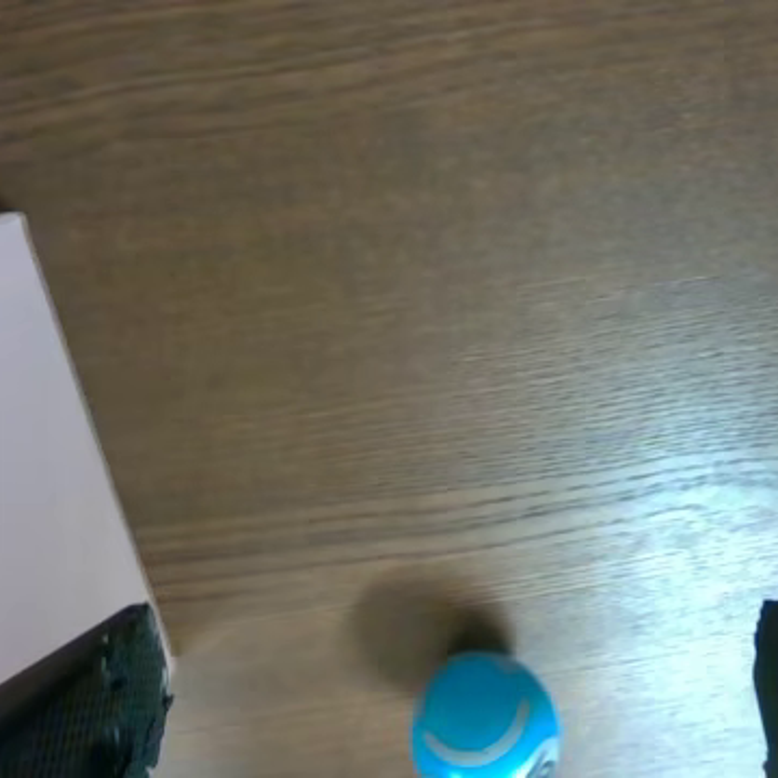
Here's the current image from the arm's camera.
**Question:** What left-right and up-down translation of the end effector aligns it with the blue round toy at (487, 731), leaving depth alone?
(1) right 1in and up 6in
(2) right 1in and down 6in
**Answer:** (2) right 1in and down 6in

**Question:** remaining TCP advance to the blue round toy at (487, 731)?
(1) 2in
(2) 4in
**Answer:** (2) 4in

